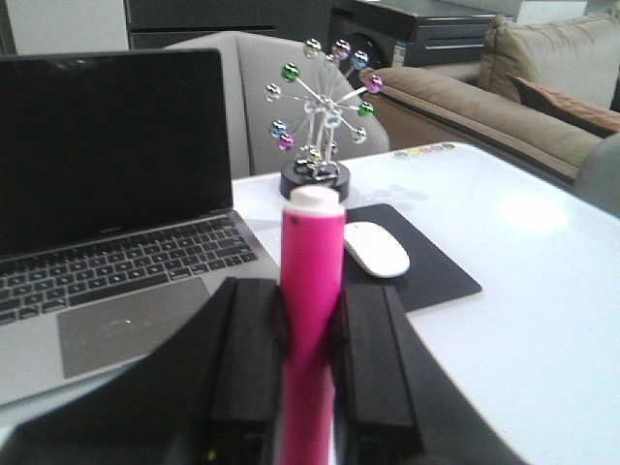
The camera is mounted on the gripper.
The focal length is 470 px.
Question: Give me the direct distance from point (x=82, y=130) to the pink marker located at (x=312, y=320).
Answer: roughly 48.3 centimeters

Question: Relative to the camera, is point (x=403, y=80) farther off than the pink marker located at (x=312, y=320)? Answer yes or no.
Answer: yes

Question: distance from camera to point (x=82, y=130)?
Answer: About 51.0 centimeters from the camera.

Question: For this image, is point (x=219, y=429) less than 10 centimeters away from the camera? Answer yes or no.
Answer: yes

